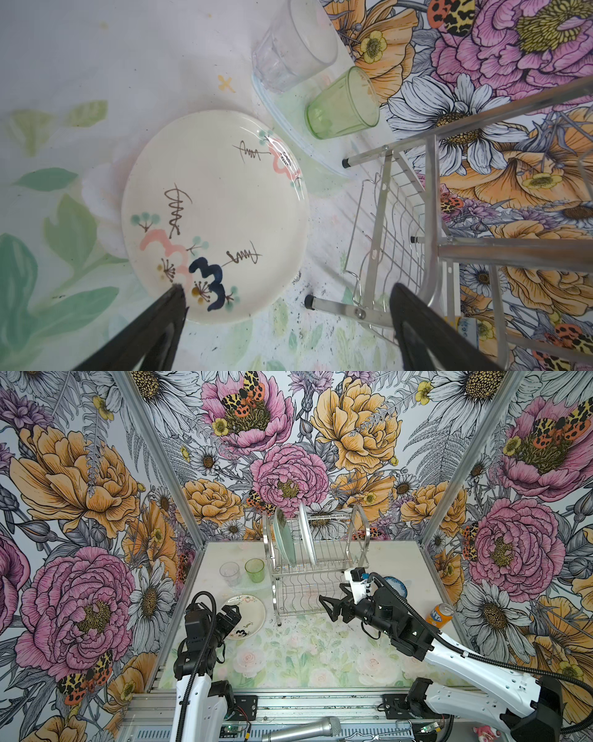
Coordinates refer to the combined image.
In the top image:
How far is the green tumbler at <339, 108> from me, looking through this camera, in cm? 28.1 cm.
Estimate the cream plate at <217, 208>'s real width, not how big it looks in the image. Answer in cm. 19.2 cm.
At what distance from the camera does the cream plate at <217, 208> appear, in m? 0.215 m.
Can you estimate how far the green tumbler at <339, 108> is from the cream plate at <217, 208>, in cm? 19.6 cm.
